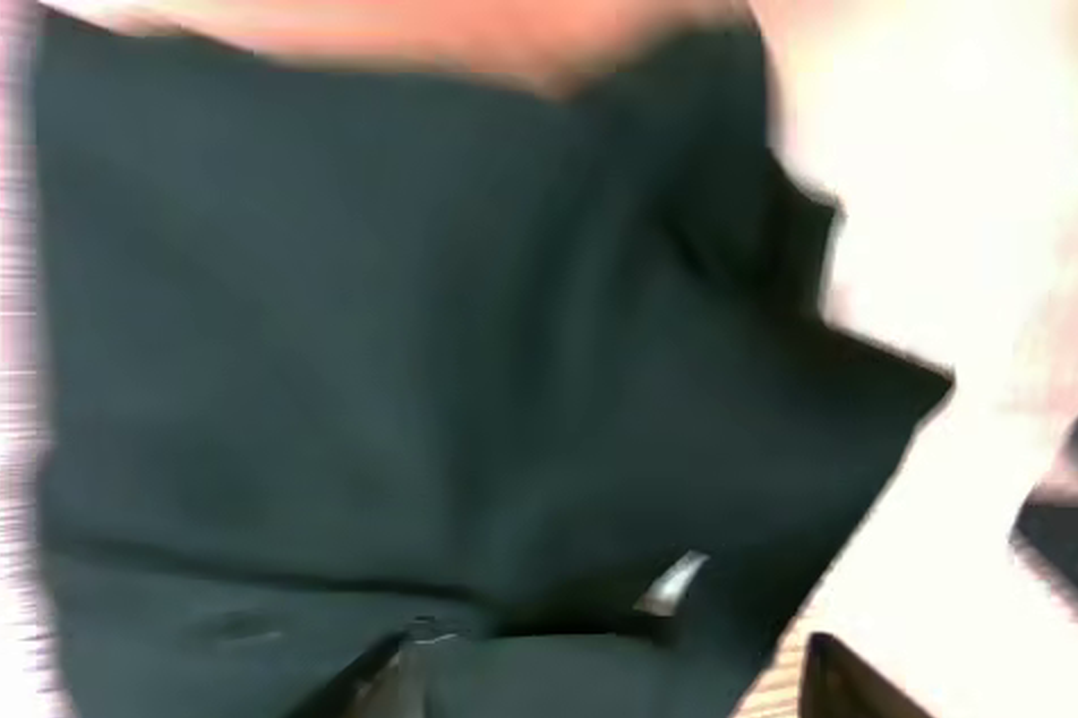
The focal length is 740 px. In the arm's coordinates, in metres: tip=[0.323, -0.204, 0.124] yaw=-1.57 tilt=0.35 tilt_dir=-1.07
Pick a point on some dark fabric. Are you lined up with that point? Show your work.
Dark fabric: at (451, 374)
Where the gripper would land: (478, 397)
Gap right in the image ≈ -0.008 m
Gap up in the image ≈ 0.007 m
Image right, in the arm's axes = (cos(yaw), sin(yaw)) = (cos(-1.57), sin(-1.57)) = (0.001, -1.000)
Image up, in the arm's axes = (-sin(yaw), cos(yaw)) = (1.000, 0.001)
Move = gap right × image right + gap up × image up = -0.008 × (0.001, -1.000) + 0.007 × (1.000, 0.001) = (0.007, 0.008) m
New position = tip + move = (0.323, -0.204) + (0.007, 0.008) = (0.330, -0.196) m
Length of the move = √(0.007² + 0.008²) = 0.011 m
Lined up (within 0.02 m)? 0.011 < 0.02, so yes
